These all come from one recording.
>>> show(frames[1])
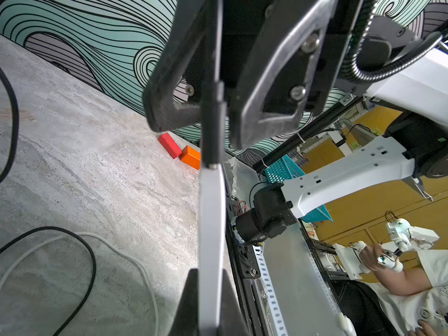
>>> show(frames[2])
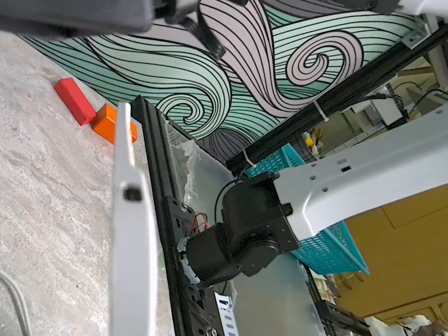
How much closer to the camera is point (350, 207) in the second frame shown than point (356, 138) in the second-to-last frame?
38.4 cm

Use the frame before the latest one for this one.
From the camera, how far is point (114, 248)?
23.7 cm

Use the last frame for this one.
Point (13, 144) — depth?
30.0 cm

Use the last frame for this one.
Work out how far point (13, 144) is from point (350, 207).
34.5 cm

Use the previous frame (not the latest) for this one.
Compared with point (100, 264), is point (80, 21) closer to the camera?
no

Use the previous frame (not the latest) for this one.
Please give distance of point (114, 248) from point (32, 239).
8.6 cm

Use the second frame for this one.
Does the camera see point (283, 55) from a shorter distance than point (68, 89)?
no

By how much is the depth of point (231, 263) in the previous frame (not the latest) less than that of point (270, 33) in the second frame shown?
21.5 cm

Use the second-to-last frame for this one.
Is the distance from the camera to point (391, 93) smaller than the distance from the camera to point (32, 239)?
no

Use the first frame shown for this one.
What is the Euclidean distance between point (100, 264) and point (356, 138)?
88.5 cm

